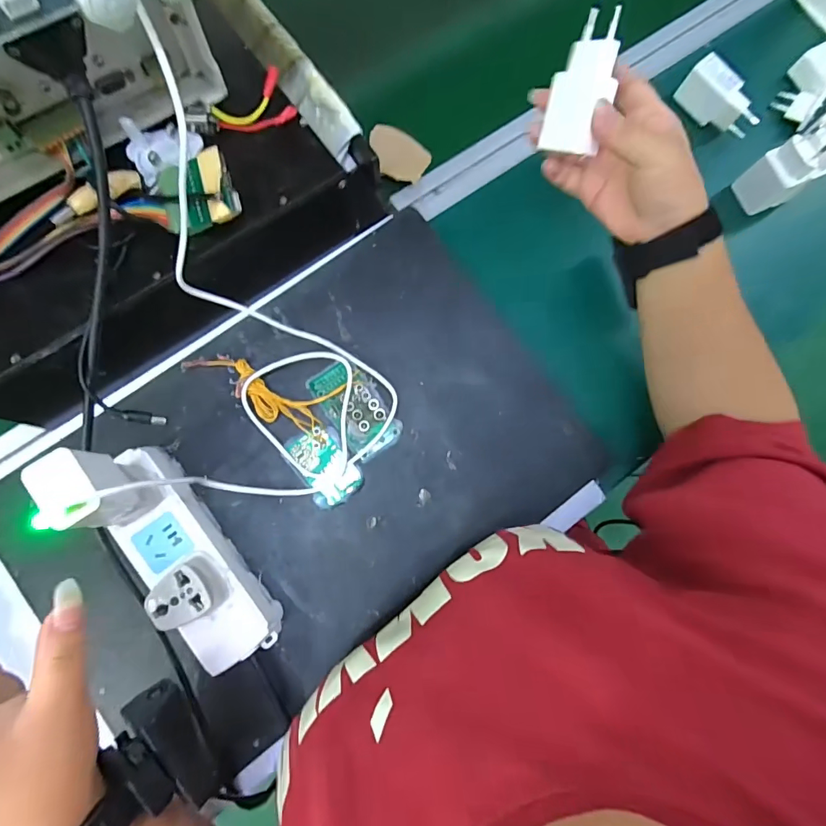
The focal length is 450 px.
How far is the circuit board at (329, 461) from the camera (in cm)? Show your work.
Edges: (306, 432), (343, 502)
Physical size ≈ 6.5 cm
Apparent size = √((343 - 306)² + (502 - 432)²) = 79 px
Depth = focal length · physical size / apparent size = 450 · 6.5 / 79 = 37.0 cm
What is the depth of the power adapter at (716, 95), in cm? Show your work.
Edges: (695, 64), (756, 125)
Physical size ≈ 8.6 cm
Apparent size = √((756 - 695)² + (125 - 64)²) = 86 px
Depth = focal length · physical size / apparent size = 450 · 8.6 / 86 = 45.0 cm
